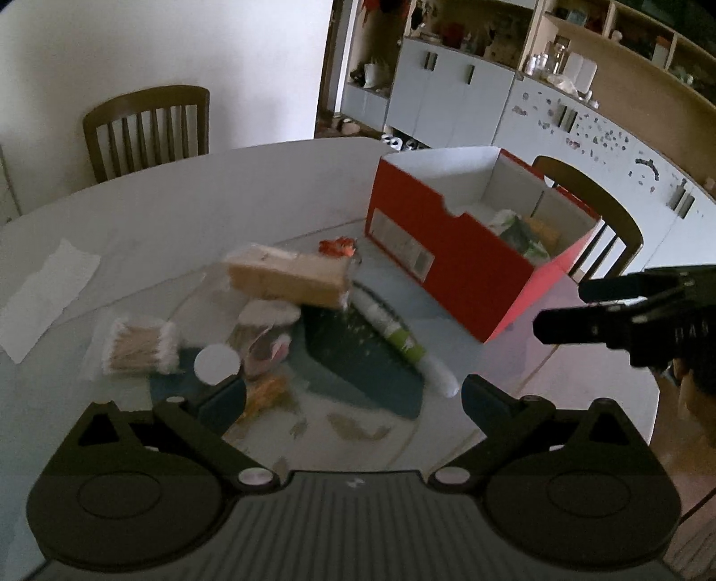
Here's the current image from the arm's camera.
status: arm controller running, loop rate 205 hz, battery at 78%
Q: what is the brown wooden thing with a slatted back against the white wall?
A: a chair
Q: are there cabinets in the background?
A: yes, there are white cabinets at the back.
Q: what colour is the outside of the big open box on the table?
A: red
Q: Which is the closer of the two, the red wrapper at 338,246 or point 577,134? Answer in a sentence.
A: The red wrapper at 338,246 and point 577,134 differ in depth, and the closer of them is the red wrapper at 338,246.
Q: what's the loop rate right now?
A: 205 hz
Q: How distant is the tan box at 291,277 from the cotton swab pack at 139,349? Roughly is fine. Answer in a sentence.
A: The Euclidean distance from the cotton swab pack at 139,349 to the tan box at 291,277 measures 15 centimetres.
